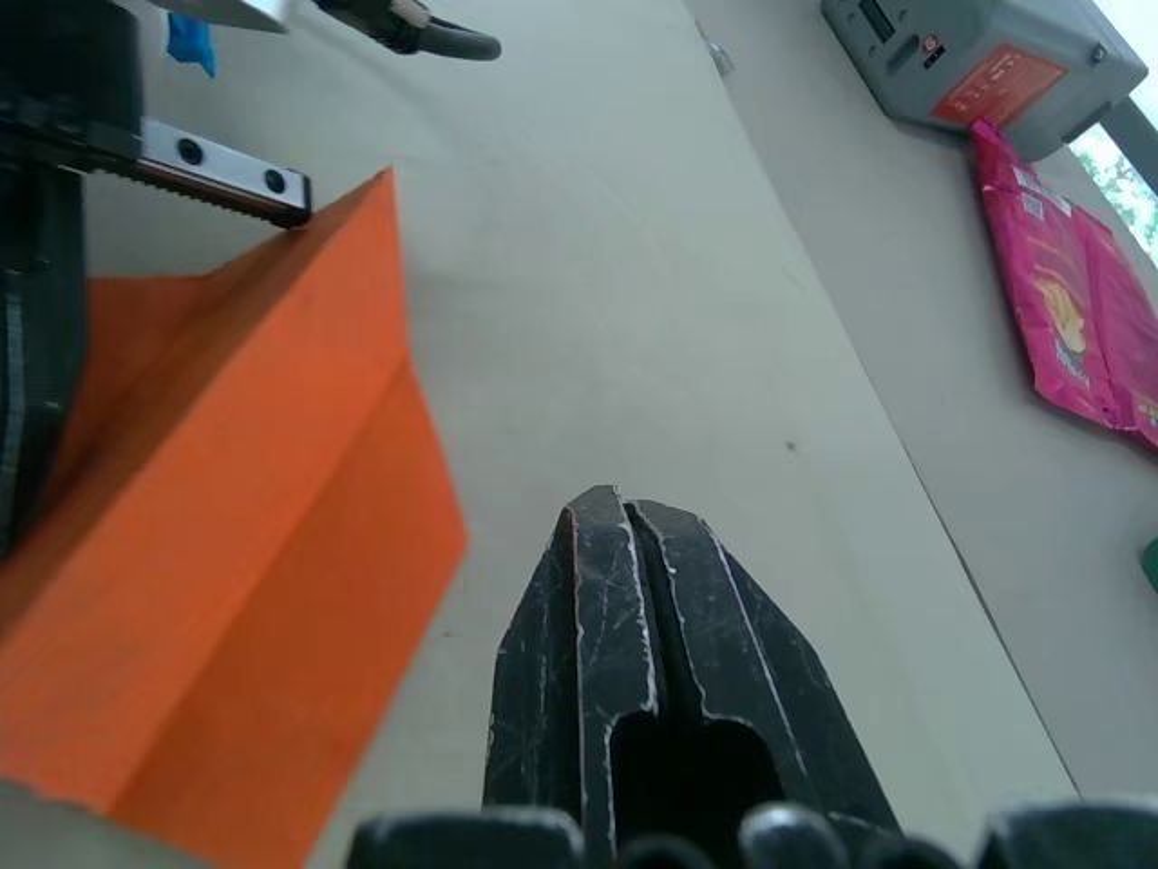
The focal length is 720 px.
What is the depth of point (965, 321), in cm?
37.7
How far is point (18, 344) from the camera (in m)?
0.12
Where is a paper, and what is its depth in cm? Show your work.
Location: (252, 527)
Opposite edges: (142, 829), (356, 189)
Apparent span = √((356 − 142)² + (829 − 189)²) = 675 px
Real span ≈ 13.1 cm
Distance = focal length × real span / apparent span = 720 × 13.1 / 675 = 14.0 cm
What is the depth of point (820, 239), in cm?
34.4
